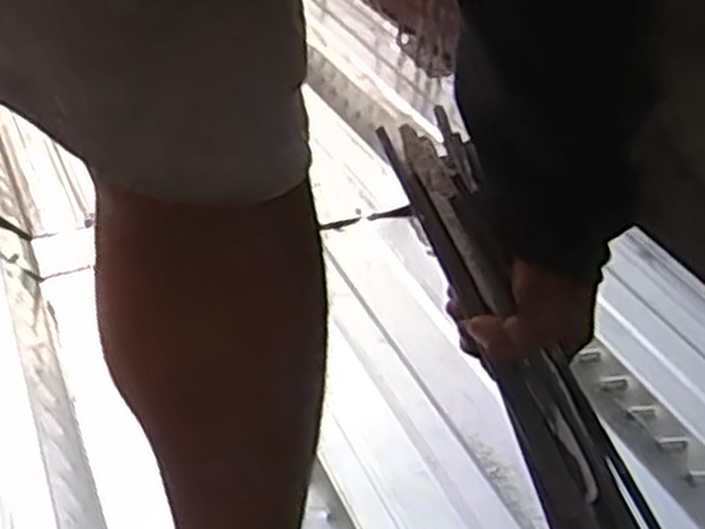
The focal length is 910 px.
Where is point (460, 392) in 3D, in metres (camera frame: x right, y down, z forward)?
(0.108, 0.129, 0.895)

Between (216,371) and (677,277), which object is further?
(677,277)

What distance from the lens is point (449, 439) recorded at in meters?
0.779

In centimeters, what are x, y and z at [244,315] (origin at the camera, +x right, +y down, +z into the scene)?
(-5.7, 2.7, 47.7)

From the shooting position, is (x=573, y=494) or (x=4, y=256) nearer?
(x=573, y=494)

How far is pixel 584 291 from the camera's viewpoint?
0.554 m

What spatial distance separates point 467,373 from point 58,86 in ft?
2.025

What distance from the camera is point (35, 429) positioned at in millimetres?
769

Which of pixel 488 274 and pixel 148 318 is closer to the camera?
pixel 148 318

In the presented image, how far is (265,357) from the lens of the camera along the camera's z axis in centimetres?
48.4

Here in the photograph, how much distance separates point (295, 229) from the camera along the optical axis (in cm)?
46.5

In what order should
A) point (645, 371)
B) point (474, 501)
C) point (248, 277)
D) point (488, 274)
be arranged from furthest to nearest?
1. point (645, 371)
2. point (474, 501)
3. point (488, 274)
4. point (248, 277)

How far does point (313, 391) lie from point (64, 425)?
0.406 m

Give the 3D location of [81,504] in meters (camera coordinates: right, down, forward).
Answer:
(-0.223, 0.197, 0.733)

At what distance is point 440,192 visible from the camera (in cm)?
59.0

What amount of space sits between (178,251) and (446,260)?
0.194 m

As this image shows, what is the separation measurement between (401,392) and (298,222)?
398mm

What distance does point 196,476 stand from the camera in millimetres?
498

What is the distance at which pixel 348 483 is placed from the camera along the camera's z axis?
73.3 cm

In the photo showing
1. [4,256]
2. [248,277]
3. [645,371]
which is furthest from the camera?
[4,256]

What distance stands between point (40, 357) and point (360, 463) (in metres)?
0.348

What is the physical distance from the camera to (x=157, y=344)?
478mm

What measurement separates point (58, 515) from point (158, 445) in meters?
0.244
